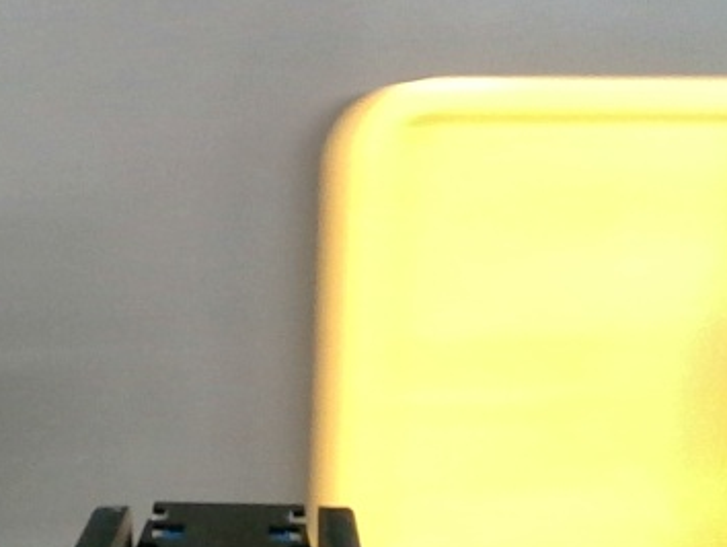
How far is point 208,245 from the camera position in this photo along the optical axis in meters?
0.379

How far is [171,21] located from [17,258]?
0.131 m

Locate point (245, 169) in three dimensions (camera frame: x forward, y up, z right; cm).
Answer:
(37.3, 4.9, -5.6)

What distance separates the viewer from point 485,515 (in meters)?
0.464

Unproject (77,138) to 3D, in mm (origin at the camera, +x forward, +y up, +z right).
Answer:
(350, 62, -131)

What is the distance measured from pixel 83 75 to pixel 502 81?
0.185 m

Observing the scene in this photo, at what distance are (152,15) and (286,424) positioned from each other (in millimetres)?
214

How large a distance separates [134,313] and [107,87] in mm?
109

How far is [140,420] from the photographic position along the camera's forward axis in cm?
39.8

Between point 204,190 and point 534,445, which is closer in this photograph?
point 204,190

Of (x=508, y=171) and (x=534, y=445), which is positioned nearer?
(x=508, y=171)

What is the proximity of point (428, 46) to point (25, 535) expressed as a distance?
324 mm

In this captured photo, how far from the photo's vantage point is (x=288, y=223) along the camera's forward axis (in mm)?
386

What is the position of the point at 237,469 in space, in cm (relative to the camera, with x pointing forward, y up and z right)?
(42.0, -10.5, -6.8)

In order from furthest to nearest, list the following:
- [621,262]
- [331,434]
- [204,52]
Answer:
[621,262]
[331,434]
[204,52]

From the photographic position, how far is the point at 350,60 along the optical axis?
37.0 centimetres

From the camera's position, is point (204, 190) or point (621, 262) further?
point (621, 262)

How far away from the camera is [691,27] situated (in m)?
0.405

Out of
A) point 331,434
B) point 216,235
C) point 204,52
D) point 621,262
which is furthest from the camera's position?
point 621,262

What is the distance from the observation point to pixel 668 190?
16.80 inches

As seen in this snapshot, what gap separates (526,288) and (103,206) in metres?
0.217

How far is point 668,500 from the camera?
1.612 ft

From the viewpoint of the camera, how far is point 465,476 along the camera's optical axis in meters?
0.452
